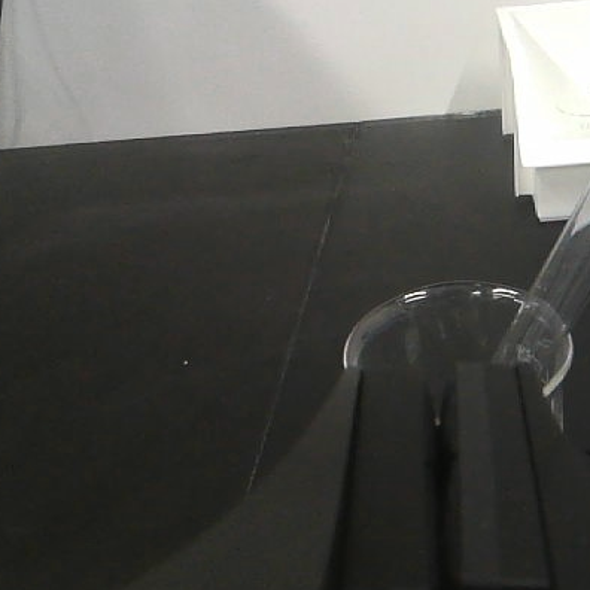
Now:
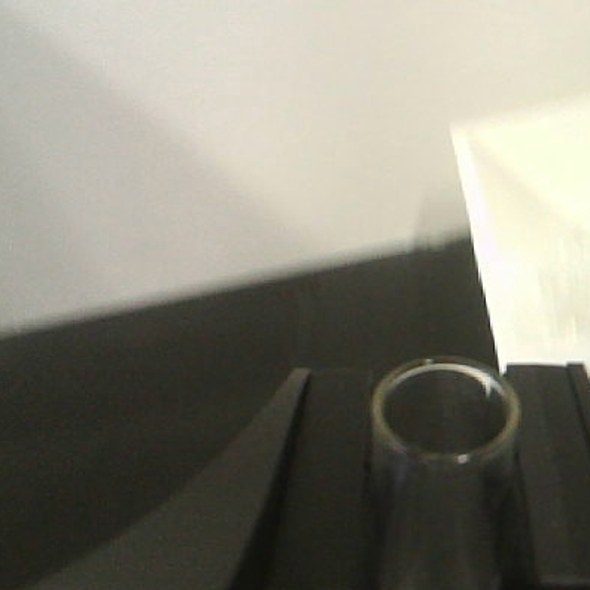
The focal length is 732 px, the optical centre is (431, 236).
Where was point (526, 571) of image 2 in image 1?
on the gripper
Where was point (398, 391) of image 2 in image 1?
on the gripper
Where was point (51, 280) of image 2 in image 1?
[132, 101]
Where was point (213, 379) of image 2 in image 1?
[271, 180]
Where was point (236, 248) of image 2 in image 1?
[294, 94]
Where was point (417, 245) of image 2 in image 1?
[451, 111]
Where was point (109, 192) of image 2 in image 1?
[195, 27]
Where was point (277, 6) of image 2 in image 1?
out of view
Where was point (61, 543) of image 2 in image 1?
[149, 259]
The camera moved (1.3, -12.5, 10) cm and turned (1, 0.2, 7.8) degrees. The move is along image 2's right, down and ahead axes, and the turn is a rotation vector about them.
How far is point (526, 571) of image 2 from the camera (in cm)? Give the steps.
Same point in image 1: it moves with the camera, so can't triangulate
Depth by eye ≈ 7.7 cm
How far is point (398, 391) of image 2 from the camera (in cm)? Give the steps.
Same point in image 1: it moves with the camera, so can't triangulate
Depth by eye ≈ 10.1 cm
